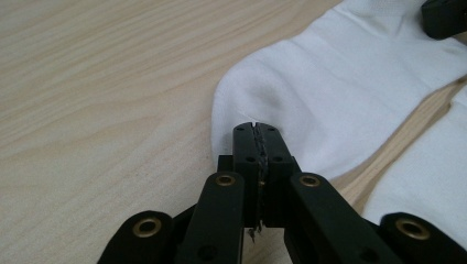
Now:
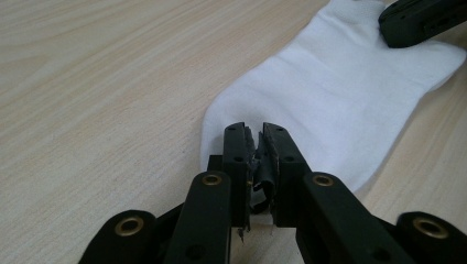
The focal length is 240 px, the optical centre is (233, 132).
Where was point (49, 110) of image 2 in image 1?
[162, 189]
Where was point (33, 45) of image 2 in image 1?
[143, 101]
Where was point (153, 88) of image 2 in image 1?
hidden
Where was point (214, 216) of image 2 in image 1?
on the gripper
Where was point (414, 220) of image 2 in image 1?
on the gripper
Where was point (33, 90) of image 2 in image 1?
[145, 160]
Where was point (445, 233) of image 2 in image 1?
on the gripper
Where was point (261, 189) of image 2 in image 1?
moved
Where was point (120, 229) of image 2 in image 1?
on the gripper
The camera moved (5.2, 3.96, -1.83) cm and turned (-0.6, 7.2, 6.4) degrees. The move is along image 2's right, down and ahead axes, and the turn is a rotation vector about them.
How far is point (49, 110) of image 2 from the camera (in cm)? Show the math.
Same point in image 1: (162, 189)
Lens distortion: small
With the camera's turn undone = (162, 189) rotated by (0.6, -7.2, -6.4) degrees = (135, 198)
Parallax in y = 198 - 110 = 88 px
Pixels from centre = 198 - 132 = 66 px
Depth = (focal length × move down - pixels from centre × move ahead) / parallax = (240 × 3.96 - 66 × (-1.83)) / 88 = (950.4 - (-120.78)) / 88 = 1071.18 / 88 = 12.2 cm
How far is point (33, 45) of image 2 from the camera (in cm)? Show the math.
Same point in image 1: (143, 101)
Lens distortion: small
With the camera's turn undone = (143, 101) rotated by (0.6, -7.2, -6.4) degrees = (103, 109)
Parallax in x = 103 - 33 = 70 px
Pixels from centre = 103 - 233 = -130 px
Depth = (focal length × move right - pixels from centre × move ahead) / parallax = (240 × 5.2 - (-130) × (-1.83)) / 70 = (1248 - 237.9) / 70 = 1010.1 / 70 = 14.4 cm
